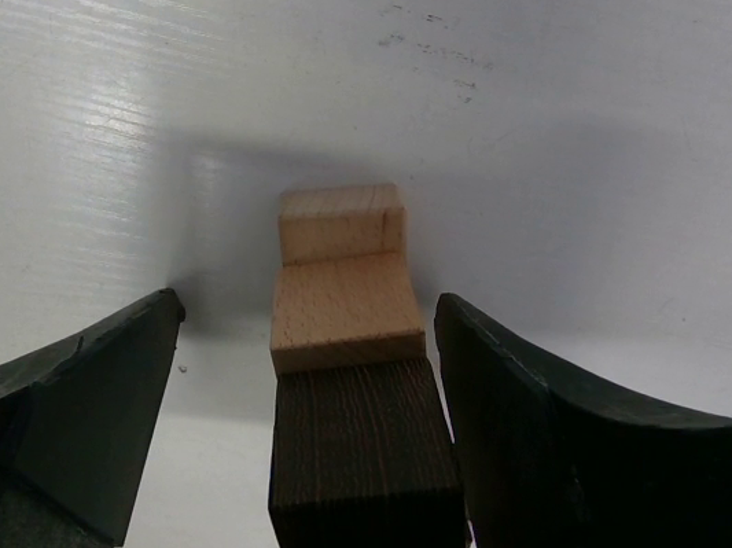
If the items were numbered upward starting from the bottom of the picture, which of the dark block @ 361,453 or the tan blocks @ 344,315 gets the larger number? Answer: the tan blocks
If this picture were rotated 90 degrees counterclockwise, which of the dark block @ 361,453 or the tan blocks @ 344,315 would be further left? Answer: the tan blocks
